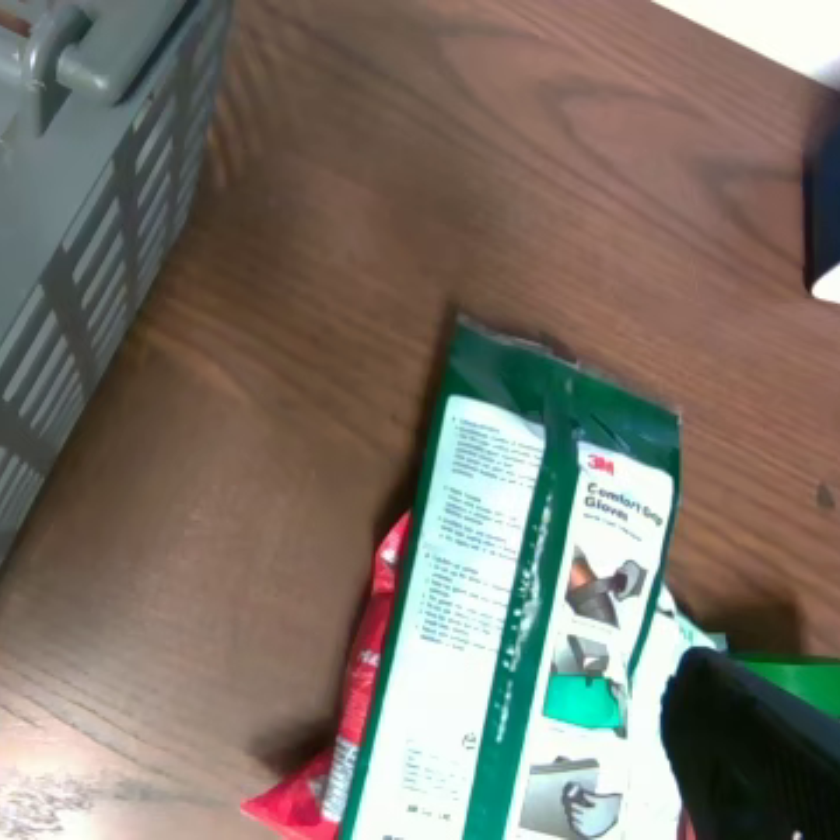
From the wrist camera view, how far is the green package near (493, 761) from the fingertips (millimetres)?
The fingertips are 273 millimetres from the green package near (493, 761).
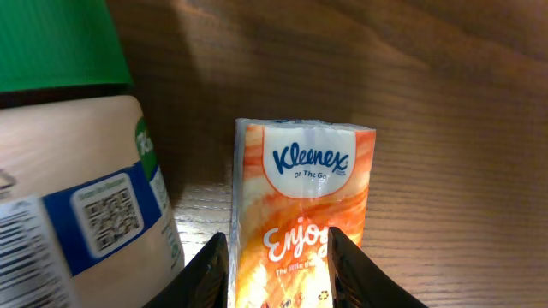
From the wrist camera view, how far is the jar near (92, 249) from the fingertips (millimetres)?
The fingertips are 55 millimetres from the jar near (92, 249).
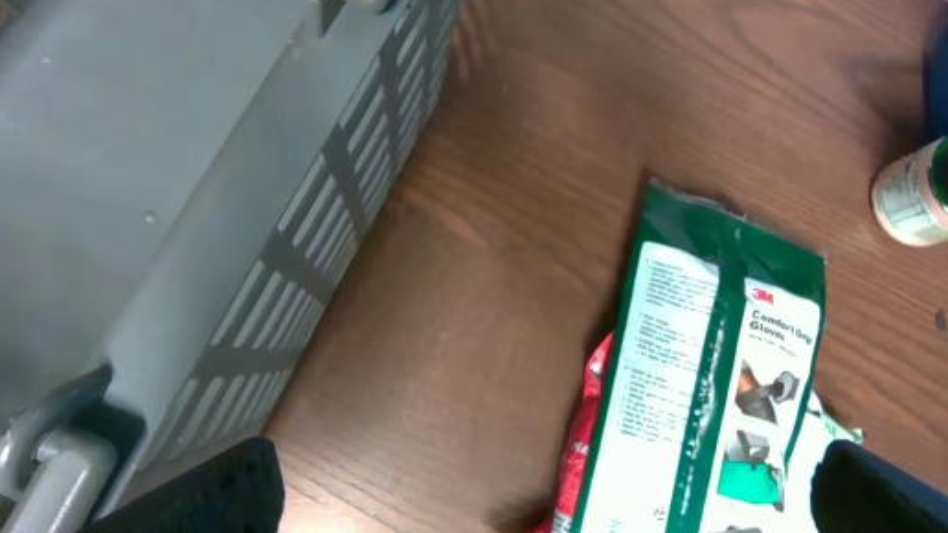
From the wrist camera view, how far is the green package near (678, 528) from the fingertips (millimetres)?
The fingertips are 273 millimetres from the green package near (678, 528).
